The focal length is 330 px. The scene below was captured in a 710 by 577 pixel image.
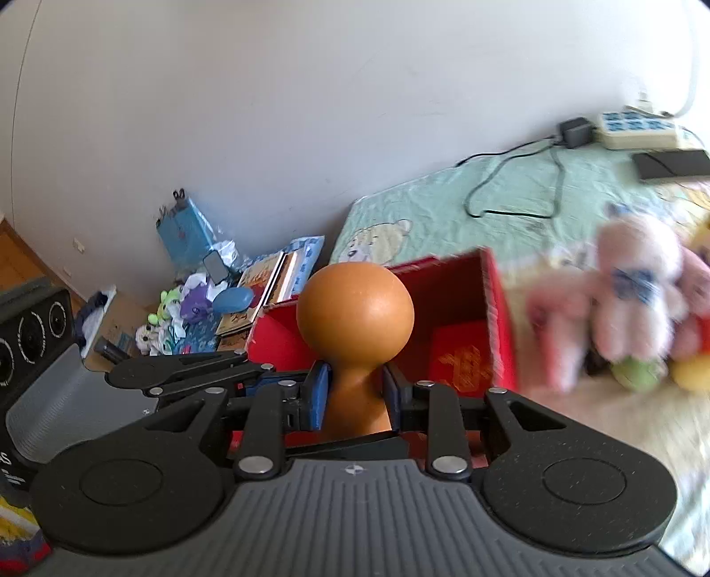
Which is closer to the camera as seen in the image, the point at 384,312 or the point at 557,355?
the point at 384,312

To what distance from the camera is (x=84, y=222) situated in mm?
1152

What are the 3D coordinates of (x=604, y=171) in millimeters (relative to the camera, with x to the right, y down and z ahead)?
(407, -188, 406)

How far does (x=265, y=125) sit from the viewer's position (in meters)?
0.677

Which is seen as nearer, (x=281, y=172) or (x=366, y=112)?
(x=366, y=112)

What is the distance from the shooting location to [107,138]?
768mm

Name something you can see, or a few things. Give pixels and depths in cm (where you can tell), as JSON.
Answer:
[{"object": "wooden gourd", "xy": [355, 310], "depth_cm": 12.1}, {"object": "small red packet", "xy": [461, 364], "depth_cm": 32.0}, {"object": "open red box", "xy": [497, 310], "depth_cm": 24.4}, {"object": "power strip", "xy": [639, 128]}, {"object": "bed", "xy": [443, 208], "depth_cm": 57.9}]

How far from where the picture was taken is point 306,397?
0.098 metres

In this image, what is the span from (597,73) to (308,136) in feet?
2.077

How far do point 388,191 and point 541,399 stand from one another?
22.28 inches

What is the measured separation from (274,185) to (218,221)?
26.3cm

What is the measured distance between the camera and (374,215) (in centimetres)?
69.8

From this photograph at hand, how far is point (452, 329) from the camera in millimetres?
353

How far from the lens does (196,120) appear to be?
68.9cm

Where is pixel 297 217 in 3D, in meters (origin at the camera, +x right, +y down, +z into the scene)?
(-0.161, -0.186, 0.875)

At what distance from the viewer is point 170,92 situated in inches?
24.92

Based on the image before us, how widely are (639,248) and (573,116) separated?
18.95 inches

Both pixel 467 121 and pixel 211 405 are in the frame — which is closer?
pixel 211 405
